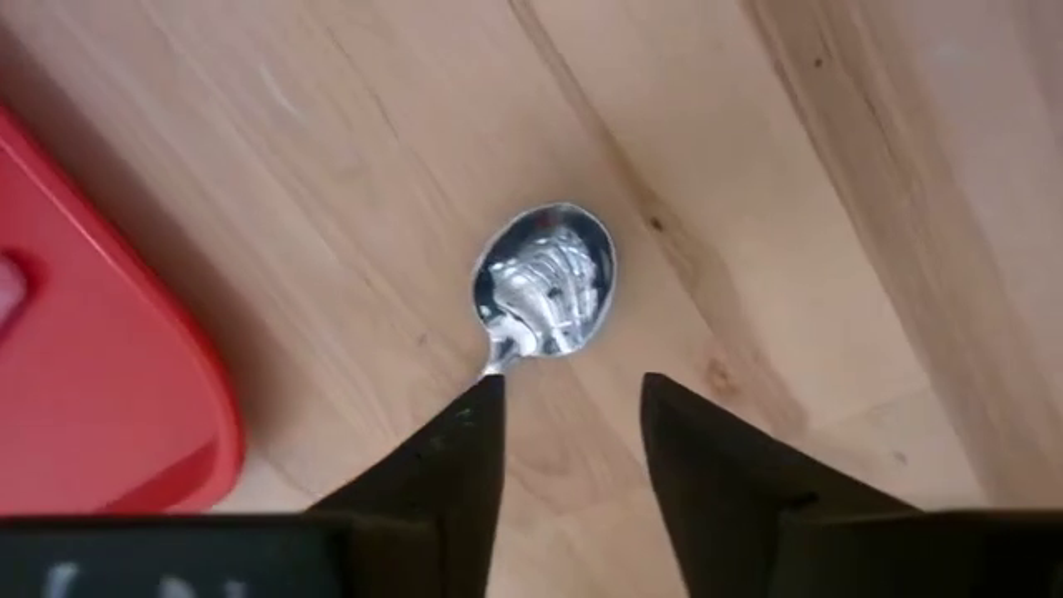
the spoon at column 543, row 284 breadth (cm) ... 5
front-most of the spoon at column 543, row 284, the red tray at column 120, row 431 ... spoon
